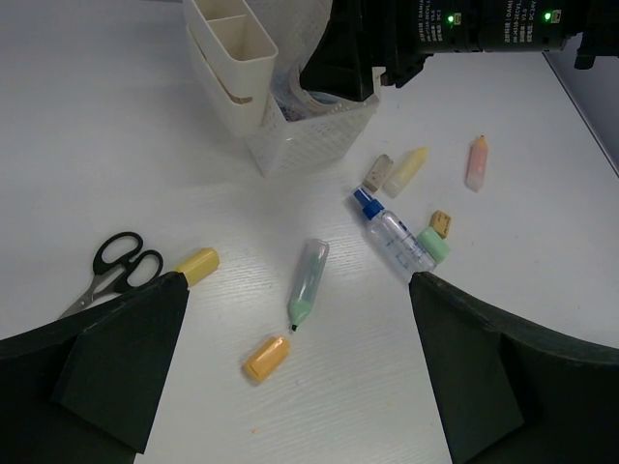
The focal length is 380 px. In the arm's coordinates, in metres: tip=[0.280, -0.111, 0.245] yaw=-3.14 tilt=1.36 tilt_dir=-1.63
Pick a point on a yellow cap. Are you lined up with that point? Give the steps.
Yellow cap: at (261, 364)
Going straight down, the gripper lands at: (231, 363)
Gap right in the image ~ 0.026 m
Gap up in the image ~ -0.002 m
Image right, in the arm's axes = (cos(yaw), sin(yaw)) = (cos(-3.14), sin(-3.14)) = (-1.000, -0.002)
Image up, in the arm's axes = (-sin(yaw), cos(yaw)) = (0.002, -1.000)
Move = gap right * image right + gap up * image up = 0.026 * (-1.000, -0.002) + (-0.002) * (0.002, -1.000) = (-0.026, 0.002) m
New position = tip + move = (0.280, -0.111) + (-0.026, 0.002) = (0.254, -0.109) m
Length of the move = sqrt((-0.026)**2 + 0.002**2) = 0.026 m
Lined up (within 0.02 m)? 0.026 >= 0.02, so no
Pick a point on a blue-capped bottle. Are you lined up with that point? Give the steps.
Blue-capped bottle: at (388, 231)
Going straight down, the gripper lands at: (231, 363)
Gap right in the image ~ 0.163 m
Gap up in the image ~ 0.151 m
Image right, in the arm's axes = (cos(yaw), sin(yaw)) = (cos(-3.14), sin(-3.14)) = (-1.000, -0.002)
Image up, in the arm's axes = (-sin(yaw), cos(yaw)) = (0.002, -1.000)
Move = gap right * image right + gap up * image up = 0.163 * (-1.000, -0.002) + 0.151 * (0.002, -1.000) = (-0.163, -0.151) m
New position = tip + move = (0.280, -0.111) + (-0.163, -0.151) = (0.117, -0.262) m
Length of the move = sqrt((-0.163)**2 + (-0.151)**2) = 0.222 m
Lined up (within 0.02 m)? 0.222 >= 0.02, so no
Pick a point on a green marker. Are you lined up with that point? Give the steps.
Green marker: at (312, 263)
Going straight down, the gripper lands at: (231, 363)
Gap right in the image ~ 0.075 m
Gap up in the image ~ 0.105 m
Image right, in the arm's axes = (cos(yaw), sin(yaw)) = (cos(-3.14), sin(-3.14)) = (-1.000, -0.002)
Image up, in the arm's axes = (-sin(yaw), cos(yaw)) = (0.002, -1.000)
Move = gap right * image right + gap up * image up = 0.075 * (-1.000, -0.002) + 0.105 * (0.002, -1.000) = (-0.075, -0.105) m
New position = tip + move = (0.280, -0.111) + (-0.075, -0.105) = (0.205, -0.216) m
Length of the move = sqrt((-0.075)**2 + (-0.105)**2) = 0.129 m
Lined up (within 0.02 m)? 0.129 >= 0.02, so no
